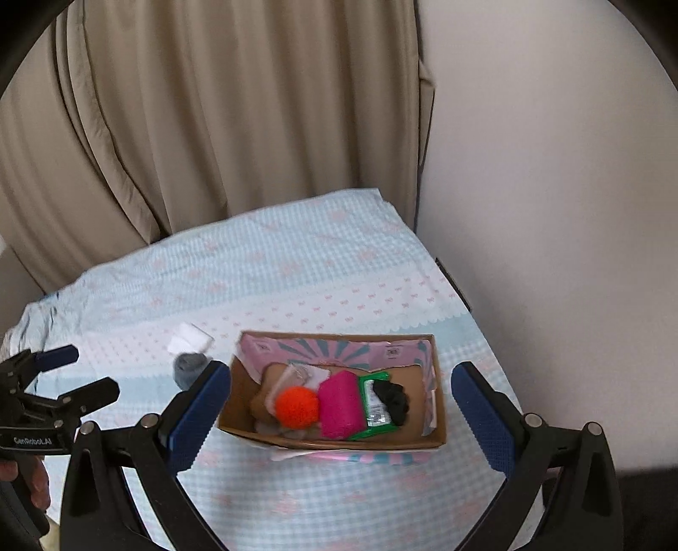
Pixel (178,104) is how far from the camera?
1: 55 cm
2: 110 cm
1
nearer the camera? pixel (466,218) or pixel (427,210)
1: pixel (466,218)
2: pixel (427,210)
1
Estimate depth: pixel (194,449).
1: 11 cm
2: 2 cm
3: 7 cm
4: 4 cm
3
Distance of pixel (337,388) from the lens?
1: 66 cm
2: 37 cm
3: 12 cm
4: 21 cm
2
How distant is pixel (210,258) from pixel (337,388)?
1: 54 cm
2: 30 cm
1
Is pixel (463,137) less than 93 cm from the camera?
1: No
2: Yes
2
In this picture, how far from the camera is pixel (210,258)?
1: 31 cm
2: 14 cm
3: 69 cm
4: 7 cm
3
